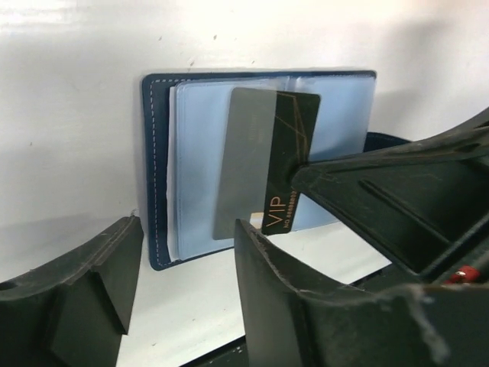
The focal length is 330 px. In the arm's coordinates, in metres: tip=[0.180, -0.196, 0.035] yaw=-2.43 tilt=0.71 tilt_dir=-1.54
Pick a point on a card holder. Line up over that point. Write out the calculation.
Card holder: at (157, 83)
Spot straight below the gripper: (164, 203)
Gap right in the image ≈ -0.002 m
Gap up in the image ≈ 0.059 m
Image right, in the arm's axes = (cos(yaw), sin(yaw)) = (cos(-2.43), sin(-2.43)) = (-0.757, -0.653)
Image up, in the arm's axes = (-sin(yaw), cos(yaw)) = (0.653, -0.757)
Move = gap right · image right + gap up · image up = -0.002 · (-0.757, -0.653) + 0.059 · (0.653, -0.757) = (0.040, -0.043) m
Target = tip + move = (0.180, -0.196) + (0.040, -0.043) = (0.220, -0.239) m
Length of the move = √(0.040² + (-0.043)²) = 0.059 m
Lined up to begin with (within 0.02 m)? 0.059 ≥ 0.02, so no
